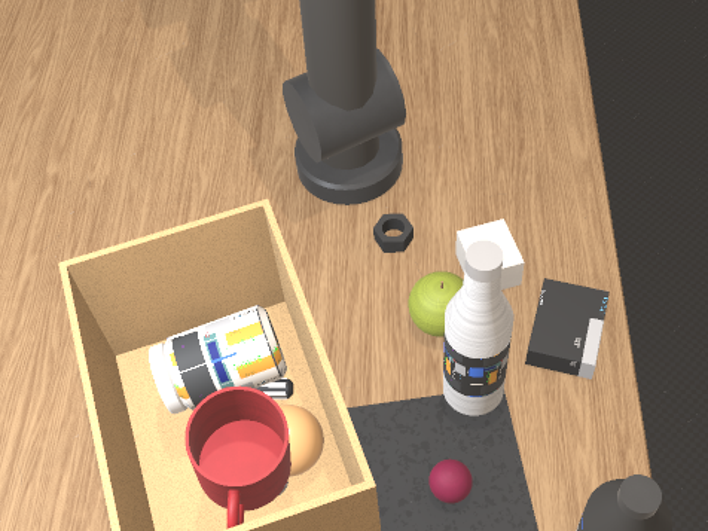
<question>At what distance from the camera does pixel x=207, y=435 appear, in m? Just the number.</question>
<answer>0.853</answer>
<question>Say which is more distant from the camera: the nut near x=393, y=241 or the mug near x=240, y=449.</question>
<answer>nut</answer>
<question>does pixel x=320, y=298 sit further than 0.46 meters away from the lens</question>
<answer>yes</answer>
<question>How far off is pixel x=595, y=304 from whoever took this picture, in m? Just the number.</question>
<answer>0.972</answer>
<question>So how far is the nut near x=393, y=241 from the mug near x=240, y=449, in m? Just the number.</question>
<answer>0.304</answer>
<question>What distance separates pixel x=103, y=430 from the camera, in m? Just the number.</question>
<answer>0.786</answer>
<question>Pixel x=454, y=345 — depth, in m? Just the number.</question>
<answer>0.850</answer>
